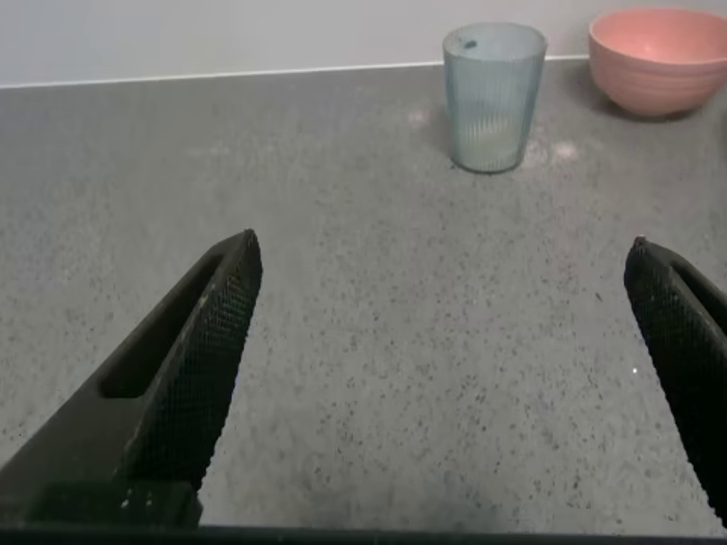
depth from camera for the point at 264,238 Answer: 0.415 metres
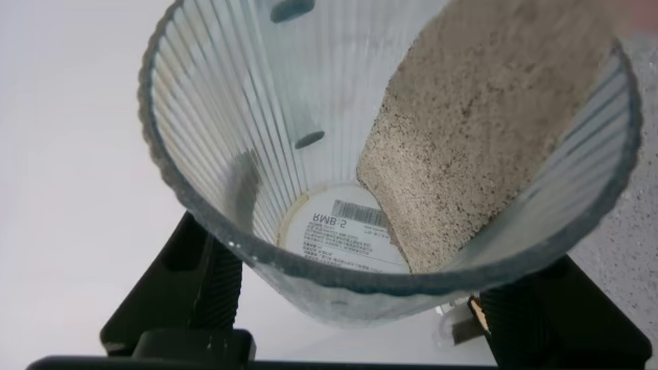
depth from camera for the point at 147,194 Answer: 0.458 metres
